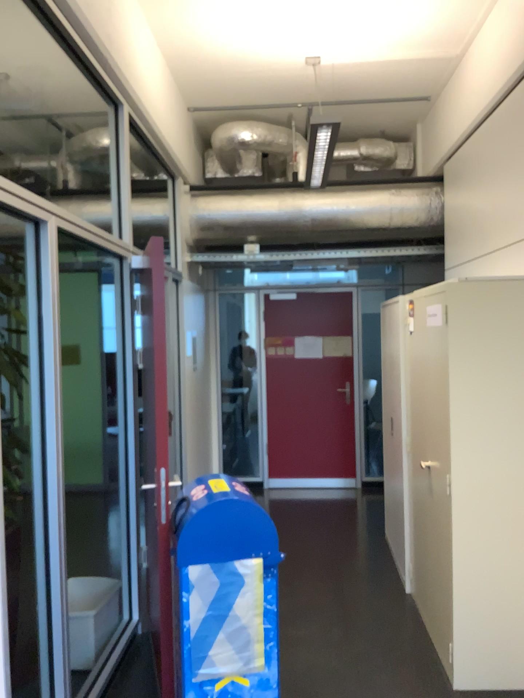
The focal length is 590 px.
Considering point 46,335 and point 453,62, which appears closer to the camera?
point 46,335

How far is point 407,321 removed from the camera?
3.68m

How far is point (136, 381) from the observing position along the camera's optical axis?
331 centimetres

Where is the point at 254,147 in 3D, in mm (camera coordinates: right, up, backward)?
(-58, 1604, -4844)

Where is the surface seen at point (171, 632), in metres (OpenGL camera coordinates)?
(-0.32, -1.06, -2.13)

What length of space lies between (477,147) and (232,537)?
9.57 feet

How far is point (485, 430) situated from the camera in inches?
105

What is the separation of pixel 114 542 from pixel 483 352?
2178 millimetres

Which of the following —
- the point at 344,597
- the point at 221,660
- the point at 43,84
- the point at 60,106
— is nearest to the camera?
the point at 221,660

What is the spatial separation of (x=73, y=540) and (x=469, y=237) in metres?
3.09

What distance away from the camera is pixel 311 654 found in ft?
9.92

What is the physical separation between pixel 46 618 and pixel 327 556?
245 cm

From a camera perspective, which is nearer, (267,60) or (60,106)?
(60,106)

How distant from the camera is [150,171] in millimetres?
4508

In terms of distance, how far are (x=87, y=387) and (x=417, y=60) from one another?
123 inches

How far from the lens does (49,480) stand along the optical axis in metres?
2.23

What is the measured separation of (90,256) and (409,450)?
2255 millimetres

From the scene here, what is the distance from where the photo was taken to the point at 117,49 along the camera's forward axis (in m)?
2.93

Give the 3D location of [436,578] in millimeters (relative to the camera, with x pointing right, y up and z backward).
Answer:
(879, -1185, -2934)

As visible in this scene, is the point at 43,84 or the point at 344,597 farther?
the point at 344,597

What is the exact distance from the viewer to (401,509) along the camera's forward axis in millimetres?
3885

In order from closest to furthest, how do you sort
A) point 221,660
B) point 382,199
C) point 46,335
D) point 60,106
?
point 221,660, point 46,335, point 60,106, point 382,199

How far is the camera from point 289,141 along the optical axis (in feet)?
16.1
